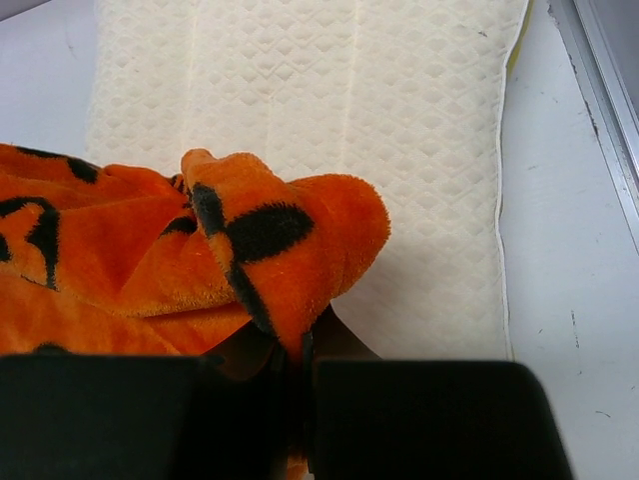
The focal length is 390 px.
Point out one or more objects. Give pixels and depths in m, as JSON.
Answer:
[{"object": "cream quilted pillow", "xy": [349, 111], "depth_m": 0.255}]

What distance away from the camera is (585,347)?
0.270 meters

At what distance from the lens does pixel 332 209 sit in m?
0.110

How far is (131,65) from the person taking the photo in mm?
291

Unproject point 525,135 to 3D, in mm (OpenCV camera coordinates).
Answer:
(158, -85, 298)

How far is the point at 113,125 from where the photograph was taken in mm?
289

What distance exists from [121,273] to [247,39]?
200 mm

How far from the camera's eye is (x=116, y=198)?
0.181m

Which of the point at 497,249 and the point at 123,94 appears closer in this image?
the point at 497,249

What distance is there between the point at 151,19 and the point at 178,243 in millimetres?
239

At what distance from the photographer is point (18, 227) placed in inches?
6.27

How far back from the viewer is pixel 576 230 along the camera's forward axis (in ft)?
0.921

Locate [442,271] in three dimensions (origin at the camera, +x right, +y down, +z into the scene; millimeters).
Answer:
(70, 14, 221)

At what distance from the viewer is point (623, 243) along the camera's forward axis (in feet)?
0.897

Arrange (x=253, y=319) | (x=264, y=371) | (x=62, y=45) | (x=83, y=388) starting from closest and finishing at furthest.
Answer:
(x=83, y=388) → (x=264, y=371) → (x=253, y=319) → (x=62, y=45)

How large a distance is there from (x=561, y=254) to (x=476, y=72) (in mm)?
145

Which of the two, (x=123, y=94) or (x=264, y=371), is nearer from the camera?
(x=264, y=371)
